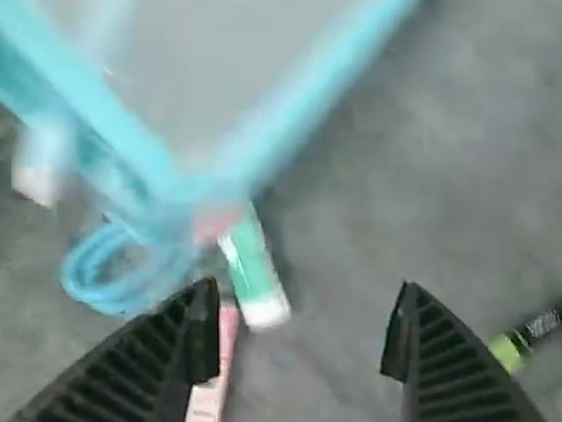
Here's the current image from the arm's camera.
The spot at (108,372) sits 10.3cm from the camera.
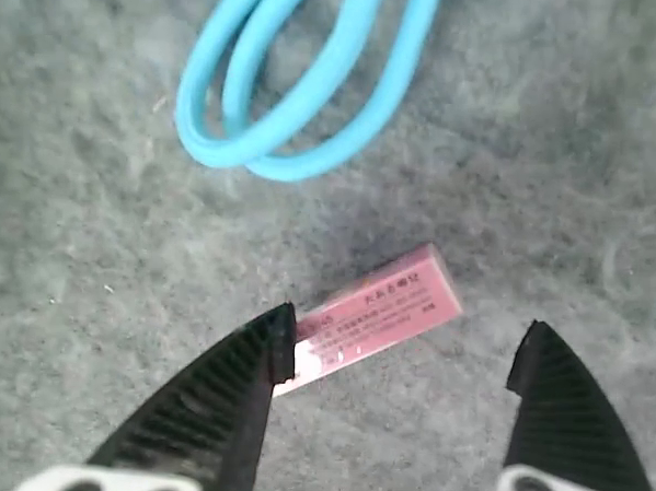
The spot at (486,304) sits 13.4cm from the camera.
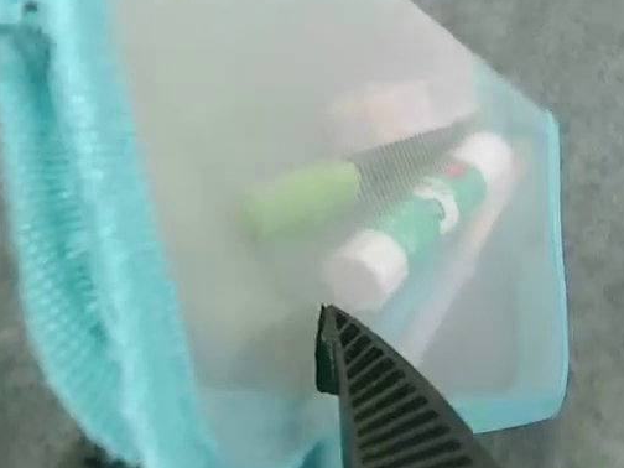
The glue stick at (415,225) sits 20.3cm from the camera.
